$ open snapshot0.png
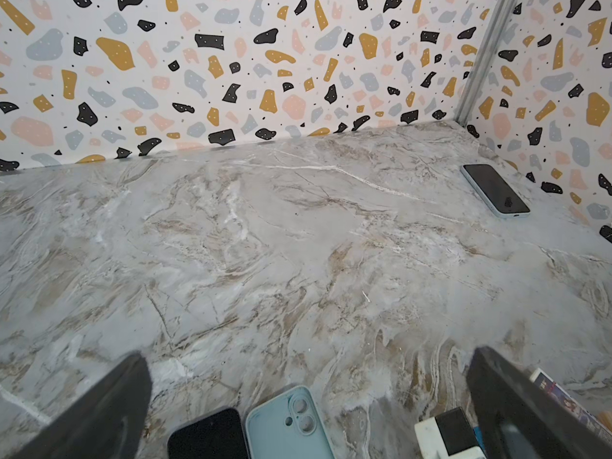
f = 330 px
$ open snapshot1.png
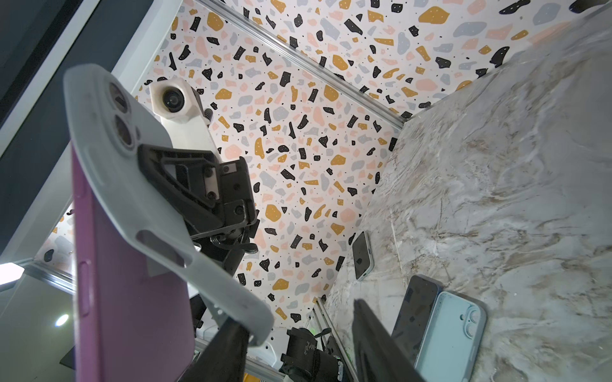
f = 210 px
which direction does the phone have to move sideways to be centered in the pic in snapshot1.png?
left

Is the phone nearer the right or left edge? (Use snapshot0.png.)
left

